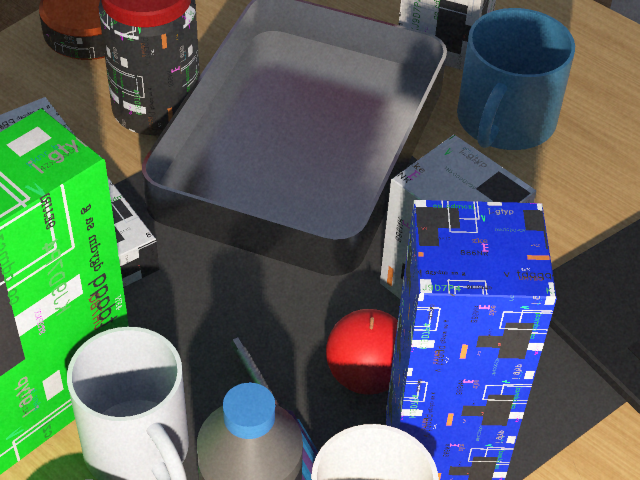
distance camera to the point at [413, 87]: 1.082 m.
est. distance the box at [470, 331] to the can at [72, 28]: 0.553 m.
the tray at [296, 134]/the box at [470, 331] farther from lens: The tray.
the point at [183, 397]/the point at [473, 96] farther from lens: The point at [473, 96].
direct distance the point at [473, 96]–the tray at [296, 134]: 0.152 m.
the can at [72, 28] distance to camera: 1.073 m.
